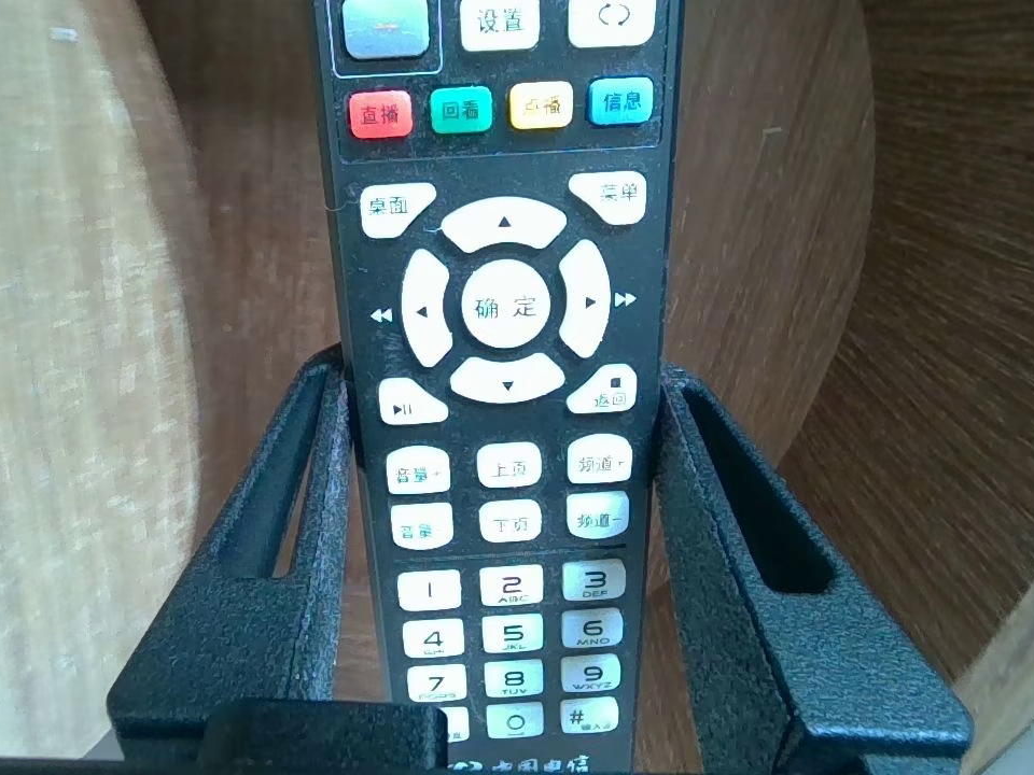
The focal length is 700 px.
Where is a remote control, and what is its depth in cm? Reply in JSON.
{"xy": [500, 98], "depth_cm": 9.0}
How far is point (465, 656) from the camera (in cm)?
12.0
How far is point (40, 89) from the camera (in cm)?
11.0
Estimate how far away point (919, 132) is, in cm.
18.5
